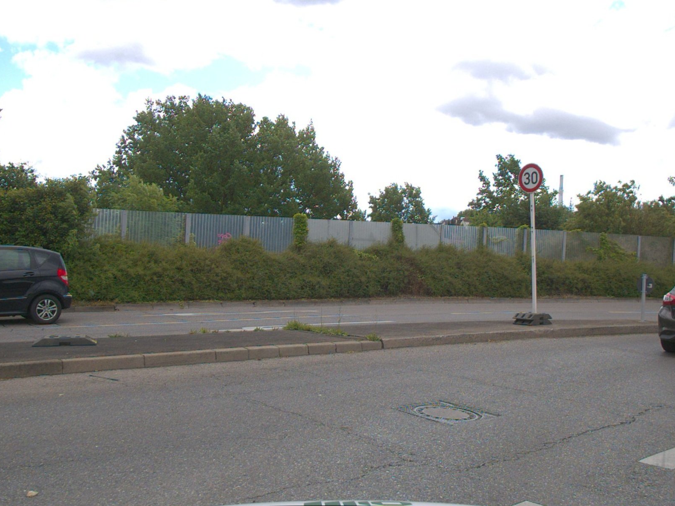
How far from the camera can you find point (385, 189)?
7049cm

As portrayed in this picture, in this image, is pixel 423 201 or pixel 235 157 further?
pixel 423 201

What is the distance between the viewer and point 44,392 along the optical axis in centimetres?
716

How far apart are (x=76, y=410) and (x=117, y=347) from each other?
3.11 meters

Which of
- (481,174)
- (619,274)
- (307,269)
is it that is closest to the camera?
(307,269)

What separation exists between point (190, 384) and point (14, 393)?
5.97 ft

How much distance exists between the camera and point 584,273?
1075 inches

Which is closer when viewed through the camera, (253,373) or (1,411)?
(1,411)

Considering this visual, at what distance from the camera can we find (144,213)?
2185 centimetres

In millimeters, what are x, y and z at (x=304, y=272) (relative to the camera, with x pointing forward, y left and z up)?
(21955, 1055, -601)

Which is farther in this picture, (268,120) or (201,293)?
(268,120)

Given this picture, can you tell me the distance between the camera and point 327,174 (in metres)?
43.5

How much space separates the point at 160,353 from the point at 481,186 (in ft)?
179

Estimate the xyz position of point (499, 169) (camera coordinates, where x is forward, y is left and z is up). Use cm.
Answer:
(6118, -1445, 709)

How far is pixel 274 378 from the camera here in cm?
830

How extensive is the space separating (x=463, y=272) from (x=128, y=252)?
474 inches

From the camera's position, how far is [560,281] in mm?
26697

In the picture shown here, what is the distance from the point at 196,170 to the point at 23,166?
70.4ft

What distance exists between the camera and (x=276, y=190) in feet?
138

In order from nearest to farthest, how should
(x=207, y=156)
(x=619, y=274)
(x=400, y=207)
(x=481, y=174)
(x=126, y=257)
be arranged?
(x=126, y=257) < (x=619, y=274) < (x=207, y=156) < (x=481, y=174) < (x=400, y=207)

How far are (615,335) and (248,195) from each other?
30.2m

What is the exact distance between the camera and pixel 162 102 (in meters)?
59.4

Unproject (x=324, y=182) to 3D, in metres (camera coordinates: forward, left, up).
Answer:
(44.40, 0.88, 4.36)
